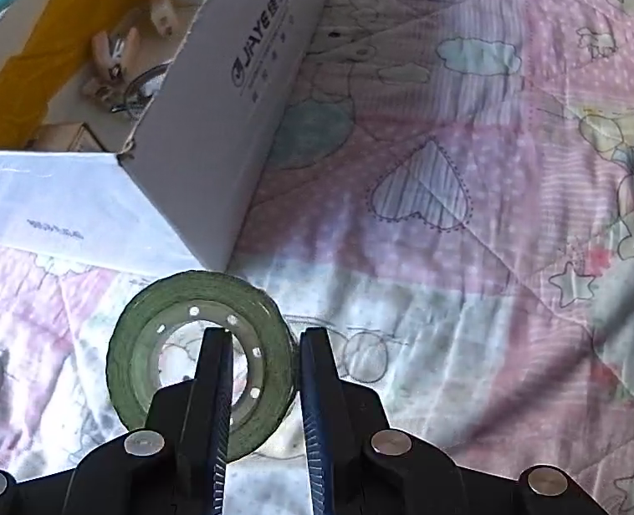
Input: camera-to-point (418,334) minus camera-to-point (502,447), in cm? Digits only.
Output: 4.0
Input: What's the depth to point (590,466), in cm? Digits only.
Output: 21.1
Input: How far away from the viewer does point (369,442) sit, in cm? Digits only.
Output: 7.9
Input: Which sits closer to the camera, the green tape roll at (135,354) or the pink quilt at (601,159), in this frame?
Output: green tape roll
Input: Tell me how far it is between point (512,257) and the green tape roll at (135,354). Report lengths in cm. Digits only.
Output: 22.1
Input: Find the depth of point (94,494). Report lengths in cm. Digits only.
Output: 6.1
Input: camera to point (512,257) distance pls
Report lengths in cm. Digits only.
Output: 27.7
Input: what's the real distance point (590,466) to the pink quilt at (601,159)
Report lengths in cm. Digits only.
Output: 18.6
